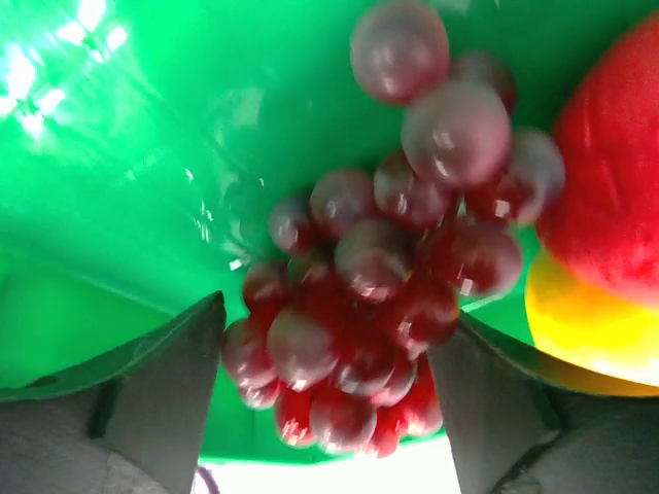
Which direction and how far sideways to align the fingertips with the yellow round toy fruit located at (x=602, y=333), in millimeters?

Right: 86 mm

how far do the fingers have to go forward to get to the green plastic tray located at (x=159, y=122)
(in millimeters)

Around 12 mm

I'm aiming for the red round fruit located at (x=245, y=359): left or right from here?

Left

quick check: the green plastic tray located at (x=159, y=122) left or right of the tool tip

Left

